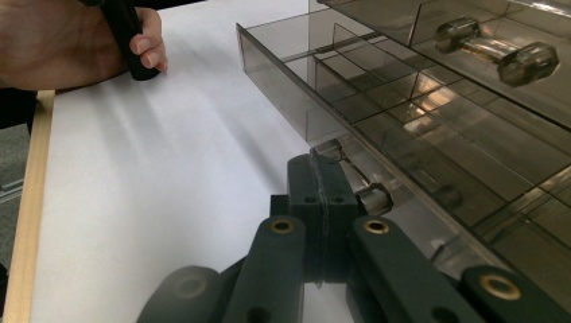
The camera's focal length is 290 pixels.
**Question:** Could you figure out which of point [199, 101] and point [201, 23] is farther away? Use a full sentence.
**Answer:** Depth comparison of point [199, 101] and point [201, 23]: the farther is point [201, 23].

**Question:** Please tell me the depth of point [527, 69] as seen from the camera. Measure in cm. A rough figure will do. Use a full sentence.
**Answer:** The photo places point [527, 69] at a depth of 8 cm.

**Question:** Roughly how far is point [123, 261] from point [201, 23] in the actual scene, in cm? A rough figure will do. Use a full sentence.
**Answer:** In the real scene, point [123, 261] and point [201, 23] are separated by 29 cm, point to point.

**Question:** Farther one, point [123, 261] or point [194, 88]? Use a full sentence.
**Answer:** Of the two, point [123, 261] and point [194, 88], the farther is point [194, 88].

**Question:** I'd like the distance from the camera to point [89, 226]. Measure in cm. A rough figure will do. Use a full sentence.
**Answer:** Seen from the camera, point [89, 226] lies at a depth of 16 cm.

